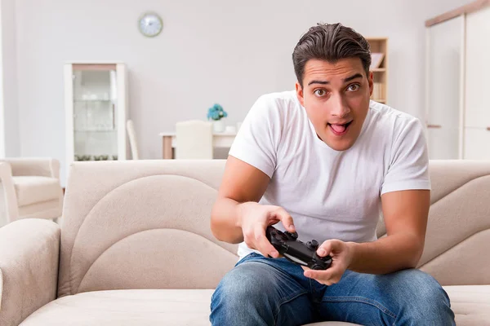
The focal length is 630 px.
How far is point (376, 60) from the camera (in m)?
6.543
